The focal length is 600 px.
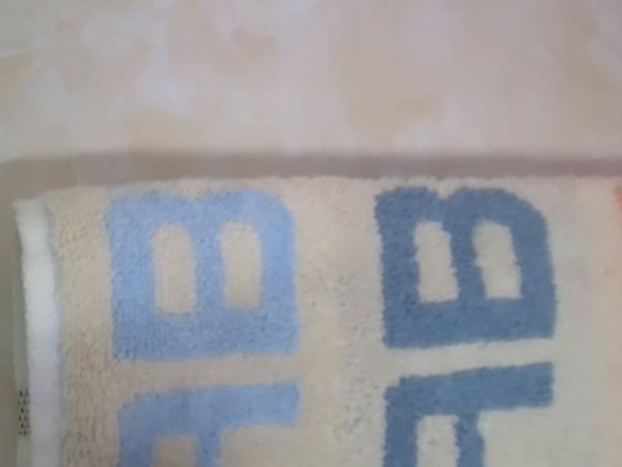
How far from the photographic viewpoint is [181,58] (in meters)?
0.163

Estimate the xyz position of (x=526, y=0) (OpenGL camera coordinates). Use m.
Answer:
(0.055, 0.060, -0.211)

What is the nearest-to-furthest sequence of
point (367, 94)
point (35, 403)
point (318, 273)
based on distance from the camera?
1. point (35, 403)
2. point (318, 273)
3. point (367, 94)

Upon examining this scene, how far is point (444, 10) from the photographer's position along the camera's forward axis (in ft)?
0.653

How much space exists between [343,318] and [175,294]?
3.8cm

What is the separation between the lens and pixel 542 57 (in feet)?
0.686

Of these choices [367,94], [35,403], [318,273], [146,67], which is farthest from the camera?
[367,94]

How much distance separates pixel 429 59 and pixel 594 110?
0.049 metres

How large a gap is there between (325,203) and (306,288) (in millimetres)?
19

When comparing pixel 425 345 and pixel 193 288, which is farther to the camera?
pixel 425 345

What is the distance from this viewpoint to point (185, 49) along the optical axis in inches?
6.46

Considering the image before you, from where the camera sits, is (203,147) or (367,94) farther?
(367,94)

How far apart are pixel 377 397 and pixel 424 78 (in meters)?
0.089

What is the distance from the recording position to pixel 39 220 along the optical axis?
0.116m

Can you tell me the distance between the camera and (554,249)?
6.43 inches

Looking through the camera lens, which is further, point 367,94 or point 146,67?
point 367,94

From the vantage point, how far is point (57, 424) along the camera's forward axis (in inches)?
4.31

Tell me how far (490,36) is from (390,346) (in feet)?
0.325

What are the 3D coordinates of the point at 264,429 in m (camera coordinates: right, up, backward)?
(-0.010, -0.039, -0.129)

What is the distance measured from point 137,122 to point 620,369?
125mm

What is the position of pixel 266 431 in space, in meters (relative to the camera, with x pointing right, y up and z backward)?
(-0.009, -0.039, -0.129)

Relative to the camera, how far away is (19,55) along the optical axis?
5.68 inches

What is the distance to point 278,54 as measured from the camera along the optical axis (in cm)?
17.5
